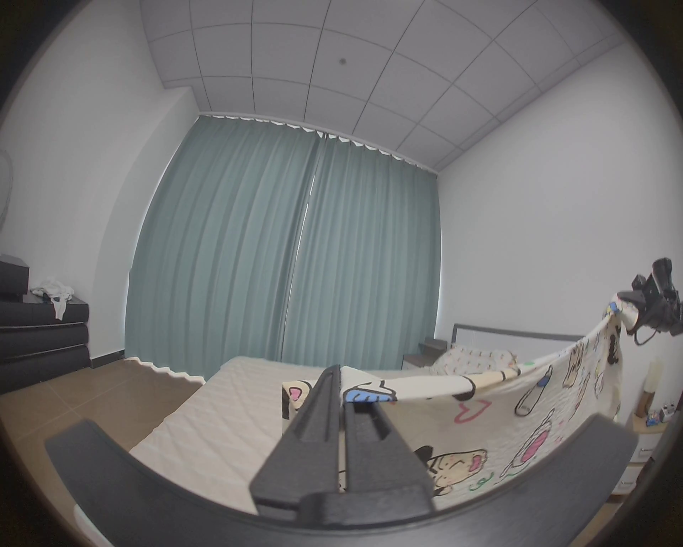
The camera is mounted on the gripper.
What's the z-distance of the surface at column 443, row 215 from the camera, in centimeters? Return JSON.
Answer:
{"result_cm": 216.1}
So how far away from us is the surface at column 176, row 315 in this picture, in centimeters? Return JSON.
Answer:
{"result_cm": 130.4}
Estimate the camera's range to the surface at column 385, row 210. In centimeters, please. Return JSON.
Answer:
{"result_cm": 198.8}
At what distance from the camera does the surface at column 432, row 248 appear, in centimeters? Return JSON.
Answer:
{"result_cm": 211.6}
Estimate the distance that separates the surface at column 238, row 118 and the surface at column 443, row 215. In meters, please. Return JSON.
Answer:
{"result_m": 2.899}
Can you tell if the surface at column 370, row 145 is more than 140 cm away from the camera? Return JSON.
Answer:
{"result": true}
